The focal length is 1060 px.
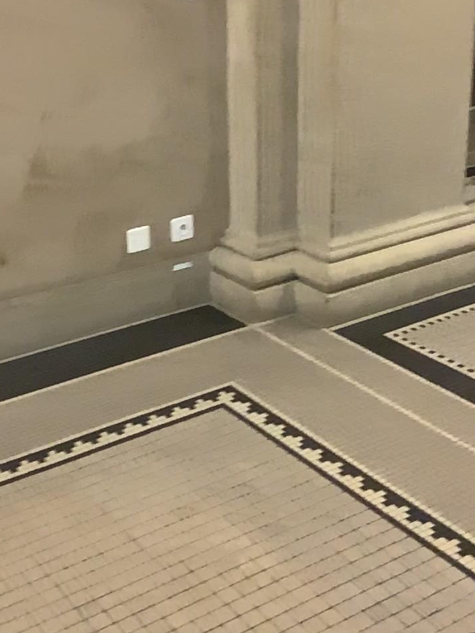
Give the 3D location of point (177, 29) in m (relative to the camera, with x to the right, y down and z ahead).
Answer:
(-0.20, -0.94, 3.39)

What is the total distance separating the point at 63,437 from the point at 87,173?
35.9 inches

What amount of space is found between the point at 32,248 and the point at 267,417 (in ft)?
3.11

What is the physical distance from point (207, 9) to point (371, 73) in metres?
0.59

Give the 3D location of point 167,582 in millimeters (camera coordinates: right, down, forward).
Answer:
(-153, 576, 2341)

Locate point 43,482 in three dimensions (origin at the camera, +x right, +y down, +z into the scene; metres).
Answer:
(-0.50, 0.42, 2.71)

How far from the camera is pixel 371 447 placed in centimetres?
286

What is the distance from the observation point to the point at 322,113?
3.40 metres

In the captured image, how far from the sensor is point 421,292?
379 centimetres

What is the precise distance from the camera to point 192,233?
12.1ft

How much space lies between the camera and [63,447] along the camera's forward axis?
287 centimetres

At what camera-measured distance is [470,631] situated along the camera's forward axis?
7.19ft

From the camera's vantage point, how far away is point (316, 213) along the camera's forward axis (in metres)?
3.55

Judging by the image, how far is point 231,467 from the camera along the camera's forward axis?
9.12 ft

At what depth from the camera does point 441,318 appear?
3.62 m
